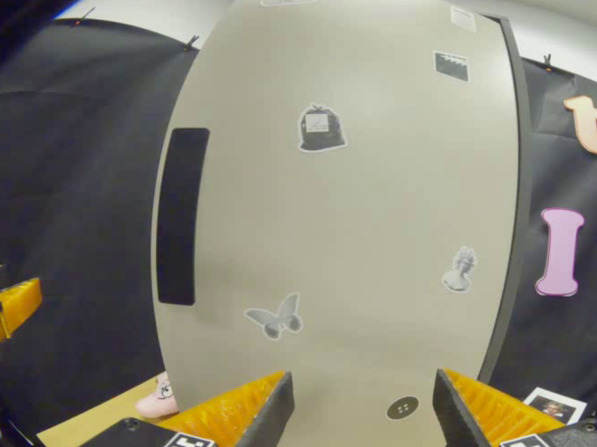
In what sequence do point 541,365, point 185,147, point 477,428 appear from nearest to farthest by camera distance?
point 477,428
point 185,147
point 541,365

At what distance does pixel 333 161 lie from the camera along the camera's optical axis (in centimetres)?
21.0

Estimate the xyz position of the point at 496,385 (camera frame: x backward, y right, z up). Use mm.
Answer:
(-577, 565, -531)

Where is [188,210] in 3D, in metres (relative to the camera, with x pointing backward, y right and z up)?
(-0.200, -0.079, 0.013)

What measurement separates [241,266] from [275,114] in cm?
12.9

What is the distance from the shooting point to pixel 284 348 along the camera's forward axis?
206mm

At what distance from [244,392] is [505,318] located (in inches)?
10.09

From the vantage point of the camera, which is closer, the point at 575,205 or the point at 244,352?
the point at 244,352

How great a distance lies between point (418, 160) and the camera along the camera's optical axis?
0.704 ft

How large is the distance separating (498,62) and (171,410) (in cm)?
76.2

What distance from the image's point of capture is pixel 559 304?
52.1 cm

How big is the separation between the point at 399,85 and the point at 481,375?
0.33 meters

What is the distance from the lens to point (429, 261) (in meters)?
0.21

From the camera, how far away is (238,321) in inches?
8.02

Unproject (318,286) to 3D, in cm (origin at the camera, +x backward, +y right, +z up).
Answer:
(-20.9, 1.4, -5.2)

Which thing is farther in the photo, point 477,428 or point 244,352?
point 244,352

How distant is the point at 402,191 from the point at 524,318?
0.70 metres

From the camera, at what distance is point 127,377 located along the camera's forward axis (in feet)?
1.80

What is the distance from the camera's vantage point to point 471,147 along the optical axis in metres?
0.22

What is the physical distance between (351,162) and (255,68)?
12.0cm

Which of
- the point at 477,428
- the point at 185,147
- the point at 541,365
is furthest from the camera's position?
the point at 541,365

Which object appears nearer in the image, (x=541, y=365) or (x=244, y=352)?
(x=244, y=352)

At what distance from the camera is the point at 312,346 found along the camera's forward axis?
0.21 m
